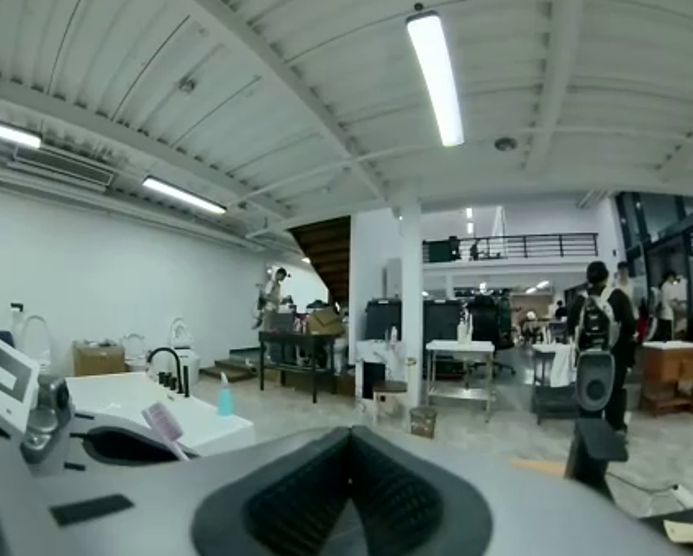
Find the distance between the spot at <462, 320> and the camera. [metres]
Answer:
Measured from the camera, the spot at <462, 320> is 2.761 m away.
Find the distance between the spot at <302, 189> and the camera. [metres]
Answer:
Measured from the camera, the spot at <302, 189> is 3.446 m away.
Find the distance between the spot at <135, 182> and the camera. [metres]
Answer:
Measured from the camera, the spot at <135, 182> is 2.836 m away.
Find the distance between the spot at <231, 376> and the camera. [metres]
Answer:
Measured from the camera, the spot at <231, 376> is 3.642 m away.
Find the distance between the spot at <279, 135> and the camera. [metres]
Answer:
Measured from the camera, the spot at <279, 135> is 2.322 m away.
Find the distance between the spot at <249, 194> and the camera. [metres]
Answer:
Measured from the camera, the spot at <249, 194> is 3.041 m away.
